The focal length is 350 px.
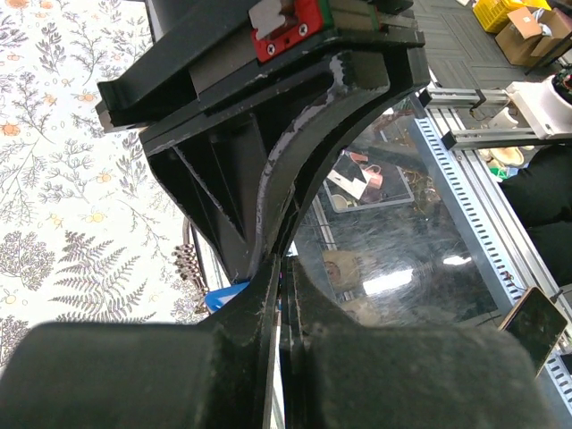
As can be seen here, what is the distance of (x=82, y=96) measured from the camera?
19.48 inches

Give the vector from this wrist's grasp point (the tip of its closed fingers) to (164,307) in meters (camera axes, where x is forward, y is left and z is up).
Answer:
(0.253, 0.141, -0.084)

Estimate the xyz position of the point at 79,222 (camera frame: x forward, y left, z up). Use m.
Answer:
(0.417, 0.253, -0.003)

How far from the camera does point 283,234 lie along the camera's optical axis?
0.15m

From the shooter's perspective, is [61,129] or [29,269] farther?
[61,129]

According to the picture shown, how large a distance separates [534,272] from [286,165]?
67.7cm

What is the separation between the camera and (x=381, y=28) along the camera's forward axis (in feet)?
0.30

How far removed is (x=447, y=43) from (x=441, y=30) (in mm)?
146

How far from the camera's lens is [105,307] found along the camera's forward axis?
385mm

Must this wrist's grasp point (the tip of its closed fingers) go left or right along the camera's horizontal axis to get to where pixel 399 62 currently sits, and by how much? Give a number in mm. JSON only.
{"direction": "right", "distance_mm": 37}

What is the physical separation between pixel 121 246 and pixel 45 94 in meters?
0.25

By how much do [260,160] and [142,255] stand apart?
0.35 meters

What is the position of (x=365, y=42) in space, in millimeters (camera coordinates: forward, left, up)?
(83, -18, 42)

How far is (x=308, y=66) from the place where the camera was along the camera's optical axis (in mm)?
81

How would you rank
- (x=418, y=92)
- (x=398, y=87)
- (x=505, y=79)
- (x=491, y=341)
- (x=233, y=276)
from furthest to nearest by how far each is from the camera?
(x=505, y=79) > (x=418, y=92) > (x=233, y=276) > (x=398, y=87) > (x=491, y=341)

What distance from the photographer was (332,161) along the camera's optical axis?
0.14 metres

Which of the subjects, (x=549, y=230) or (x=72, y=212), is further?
(x=549, y=230)

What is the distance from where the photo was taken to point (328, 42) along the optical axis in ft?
0.24

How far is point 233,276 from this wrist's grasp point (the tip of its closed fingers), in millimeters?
26

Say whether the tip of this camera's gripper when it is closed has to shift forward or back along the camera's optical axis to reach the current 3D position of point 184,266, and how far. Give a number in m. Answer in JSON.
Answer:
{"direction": "forward", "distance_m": 0.281}

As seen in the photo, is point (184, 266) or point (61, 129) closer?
point (184, 266)

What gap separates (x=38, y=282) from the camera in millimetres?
376

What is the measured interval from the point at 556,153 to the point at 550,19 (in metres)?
2.70

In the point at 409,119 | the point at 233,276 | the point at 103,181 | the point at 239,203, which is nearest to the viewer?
the point at 239,203

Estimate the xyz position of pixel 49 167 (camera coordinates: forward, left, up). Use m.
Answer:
(0.435, 0.302, 0.065)

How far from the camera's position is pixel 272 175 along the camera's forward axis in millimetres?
108
